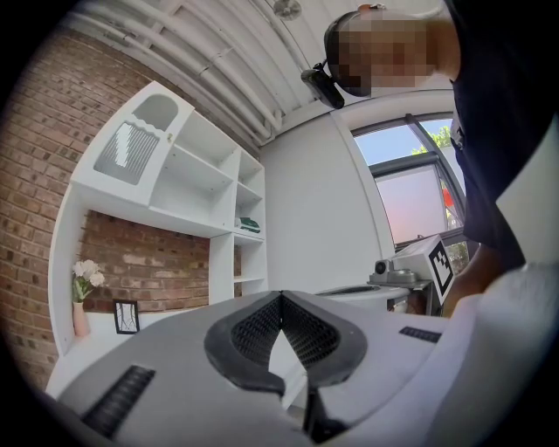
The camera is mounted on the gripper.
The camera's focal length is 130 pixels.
Is the surface at x=197, y=238 in front of the surface at x=227, y=294, as seen from the camera? Answer yes or no.
=> no
What depth does the camera see the surface at x=343, y=111 at?
=> ~1.37 meters
distance camera the surface at x=377, y=122
=> ~1.42 meters
From where the camera sits, does the surface at x=332, y=135 lie nearer than the surface at x=375, y=220? Answer yes or no.
=> no
Quick one: depth of the surface at x=272, y=232?
=> ~1.39 meters
Measure the straight-line distance from the surface at x=343, y=111 to the surface at x=332, y=135.
=> ~0.49 meters
